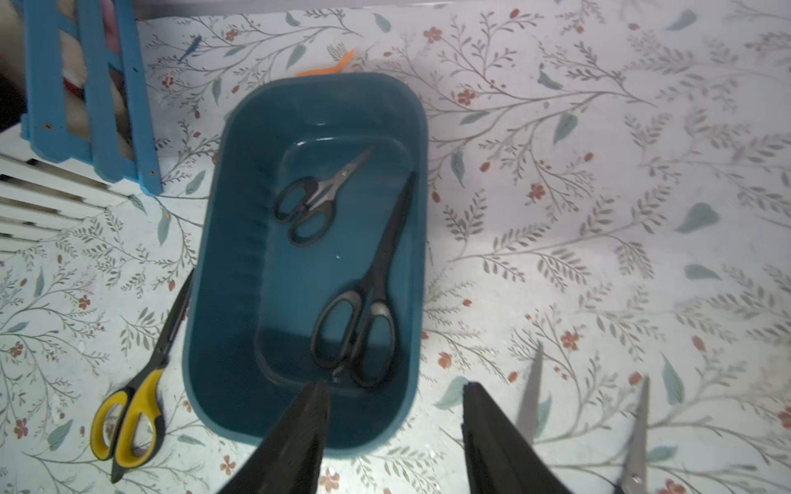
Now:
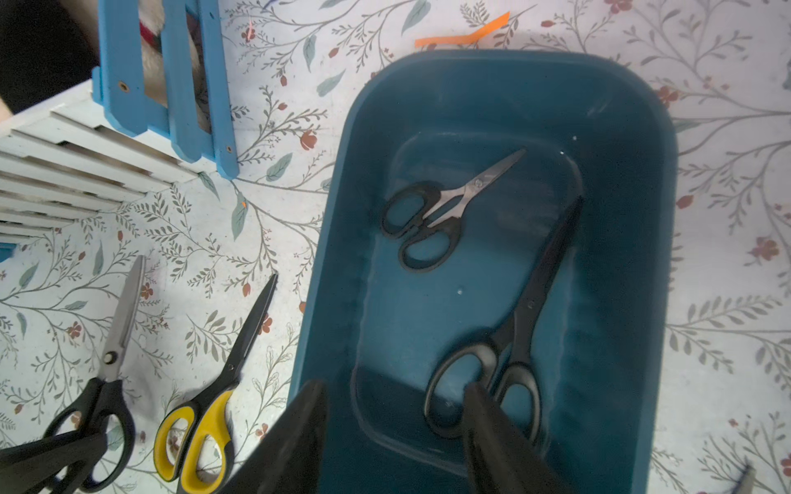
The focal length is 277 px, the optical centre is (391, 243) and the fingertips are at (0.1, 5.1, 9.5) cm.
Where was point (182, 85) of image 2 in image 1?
[104, 124]
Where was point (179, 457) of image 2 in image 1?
[113, 437]
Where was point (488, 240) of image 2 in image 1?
[356, 213]
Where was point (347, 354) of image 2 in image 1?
[249, 319]
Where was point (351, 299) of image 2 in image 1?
[249, 273]
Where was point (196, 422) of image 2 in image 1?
[128, 403]
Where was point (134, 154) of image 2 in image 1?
[67, 183]
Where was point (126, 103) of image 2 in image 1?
[50, 138]
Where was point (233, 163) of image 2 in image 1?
[156, 183]
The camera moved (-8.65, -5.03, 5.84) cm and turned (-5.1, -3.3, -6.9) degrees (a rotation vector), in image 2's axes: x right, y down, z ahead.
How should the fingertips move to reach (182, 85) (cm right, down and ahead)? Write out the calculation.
Same point in image 1: (104, 124)
Lens distortion: small
Without the rotation = (104, 124) rotated by (5.1, 3.3, 6.9) degrees = (140, 68)
Disparity in x = 140 - 182 = -42 px
Pixels from centre = 140 - 391 = -251 px
Depth = (focal length · move right - pixels from centre · move ahead) / disparity = (277 · (-8.65) - (-251) · 5.84) / (-42) = (-2396.05 - (-1465.84)) / (-42) = -930.21 / (-42) = 22.1 cm
Right of the camera ≈ -16.7 cm
Down from the camera ≈ -11.8 cm
Offset = (right, down, depth) - fingertips = (-16.7, -11.8, 22.1) - (0.1, 5.1, 9.5) = (-16.8, -16.9, 12.6) cm
If I closed now, would that point be between the fingertips? no
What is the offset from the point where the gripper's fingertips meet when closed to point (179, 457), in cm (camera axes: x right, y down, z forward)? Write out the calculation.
Same point in image 1: (113, 437)
Lens distortion: small
Without the rotation = (113, 437) rotated by (5.1, 3.3, 6.9) degrees = (138, 364)
Disparity in y = 364 - 457 = -93 px
Pixels from centre = 364 - 243 = 121 px
Depth = (focal length · move down - pixels from centre · move ahead) / disparity = (277 · (-5.03) - 121 · 5.84) / (-93) = (-1393.31 - 706.64) / (-93) = -2099.95 / (-93) = 22.6 cm
Right of the camera ≈ -17.4 cm
Down from the camera ≈ 16.4 cm
Offset = (right, down, depth) - fingertips = (-17.4, 16.4, 22.6) - (0.1, 5.1, 9.5) = (-17.5, 11.3, 13.1) cm
If I closed now, would that point be between the fingertips? no
